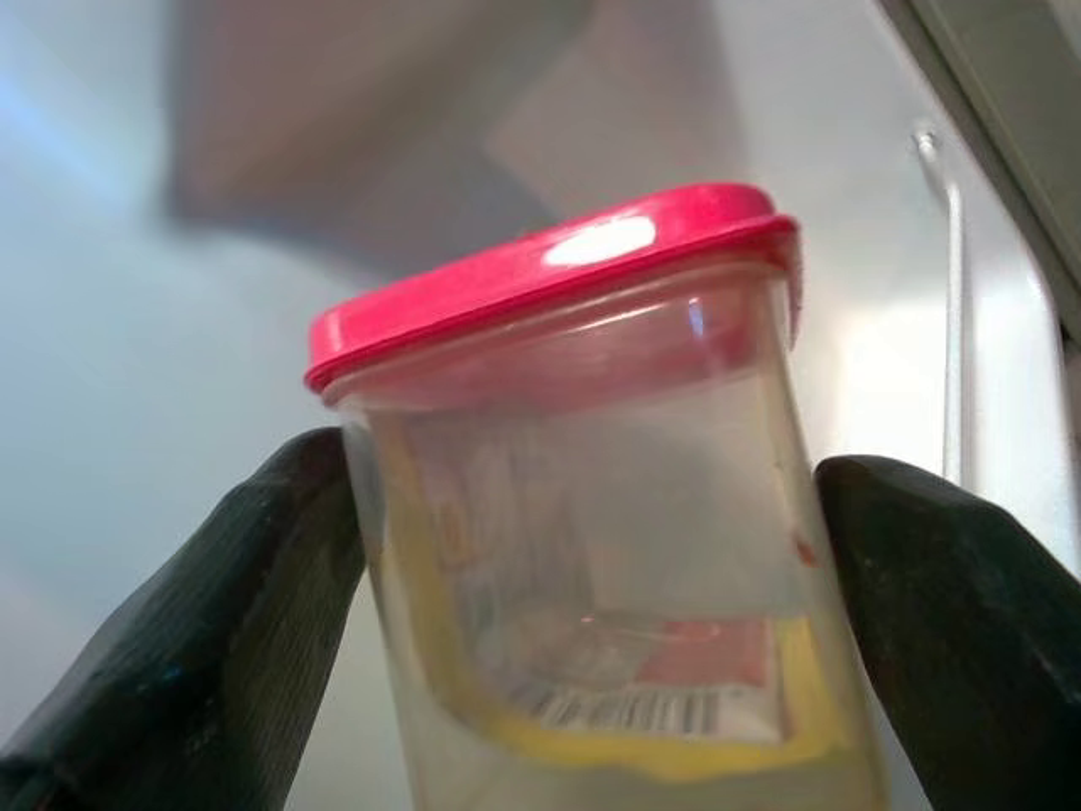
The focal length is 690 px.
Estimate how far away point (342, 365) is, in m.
0.08
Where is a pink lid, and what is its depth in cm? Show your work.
Location: (620, 245)
Edge pixels: (320, 318), (793, 242)
Size in the image = sqrt((793 - 320)**2 + (318 - 242)**2) = 479 px
Actual size ~ 5.3 cm
Depth = focal length * actual size / size in the image = 690 * 5.3 / 479 = 7.6 cm
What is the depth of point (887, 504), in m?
0.08
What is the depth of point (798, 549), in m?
0.08
